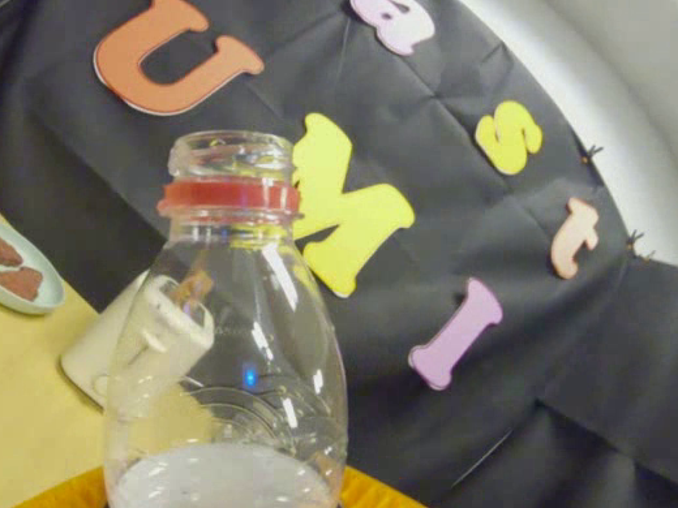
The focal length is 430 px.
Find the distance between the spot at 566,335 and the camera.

approximately 119.2 centimetres

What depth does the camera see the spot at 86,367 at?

approximately 38.3 centimetres

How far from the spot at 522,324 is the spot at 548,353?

approximately 17.6 centimetres

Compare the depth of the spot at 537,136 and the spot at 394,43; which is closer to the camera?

the spot at 394,43

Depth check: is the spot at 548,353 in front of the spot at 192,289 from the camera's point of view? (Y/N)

N

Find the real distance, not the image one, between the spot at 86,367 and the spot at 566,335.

approximately 129.3 centimetres

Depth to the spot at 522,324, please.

approximately 111.2 centimetres

